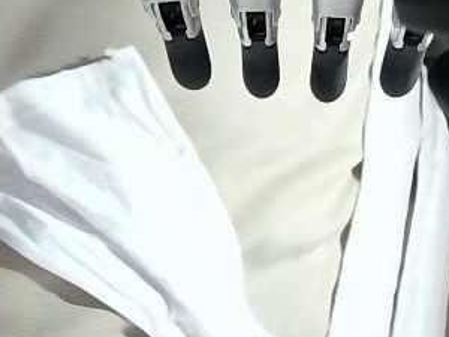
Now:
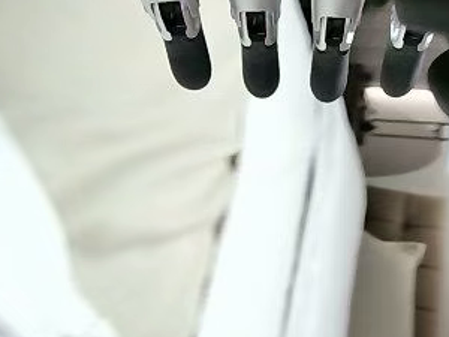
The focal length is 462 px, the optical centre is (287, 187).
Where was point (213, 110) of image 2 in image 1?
[343, 121]
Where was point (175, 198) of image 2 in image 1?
[315, 210]
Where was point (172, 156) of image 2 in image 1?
[313, 171]
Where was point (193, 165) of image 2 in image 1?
[328, 178]
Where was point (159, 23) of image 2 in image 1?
on the gripper
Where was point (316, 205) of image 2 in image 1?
[421, 209]
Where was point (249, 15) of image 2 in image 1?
on the gripper
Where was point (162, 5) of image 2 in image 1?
on the gripper
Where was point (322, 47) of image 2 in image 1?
on the gripper
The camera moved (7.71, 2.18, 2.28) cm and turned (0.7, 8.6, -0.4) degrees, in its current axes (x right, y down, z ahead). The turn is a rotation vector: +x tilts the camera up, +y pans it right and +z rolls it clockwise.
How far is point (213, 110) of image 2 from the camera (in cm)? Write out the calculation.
Match in image 1: (343, 121)
Lens distortion: small
Corrected for the turn = (343, 121) rotated by (-0.7, -8.6, 0.4) degrees = (274, 127)
Parallax in x = 274 - 213 = 61 px
Pixels from centre = 274 - 287 = -13 px
Depth = (focal length * move right - pixels from centre * move ahead) / parallax = (462 * 7.71 - (-13) * 2.28) / 61 = (3562.02 - (-29.64)) / 61 = 3591.66 / 61 = 58.9 cm
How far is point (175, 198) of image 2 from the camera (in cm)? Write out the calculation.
Match in image 1: (315, 210)
Lens distortion: small
Corrected for the turn = (315, 210) rotated by (-0.7, -8.6, 0.4) degrees = (245, 216)
Parallax in x = 245 - 175 = 70 px
Pixels from centre = 245 - 287 = -42 px
Depth = (focal length * move right - pixels from centre * move ahead) / parallax = (462 * 7.71 - (-42) * 2.28) / 70 = (3562.02 - (-95.76)) / 70 = 3657.78 / 70 = 52.3 cm
